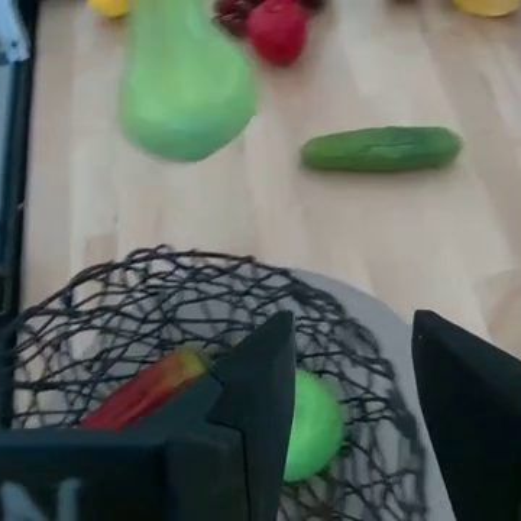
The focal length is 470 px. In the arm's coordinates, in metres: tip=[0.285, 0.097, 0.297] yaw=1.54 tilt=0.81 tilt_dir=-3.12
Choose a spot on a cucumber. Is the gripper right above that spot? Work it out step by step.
Cucumber: pixel (390, 149)
Spot straight below the gripper: (331, 434)
Offset right in the picture ≈ 0.065 m
Offset up in the picture ≈ 0.270 m
Picture right, in the arm's axes = (cos(yaw), sin(yaw)) = (cos(1.54), sin(1.54)) = (0.031, 1.000)
Picture up, in the arm's axes = (-sin(yaw), cos(yaw)) = (-1.000, 0.031)
Move = offset right × picture right + offset up × picture up = 0.065 × (0.031, 1.000) + 0.270 × (-1.000, 0.031) = (-0.268, 0.073) m
Target = tip + move = (0.285, 0.097) + (-0.268, 0.073) = (0.017, 0.170) m
Distance to move = √((-0.268)² + 0.073²) = 0.278 m
Lined up (within 0.02 m)? 0.278 ≥ 0.02, so no
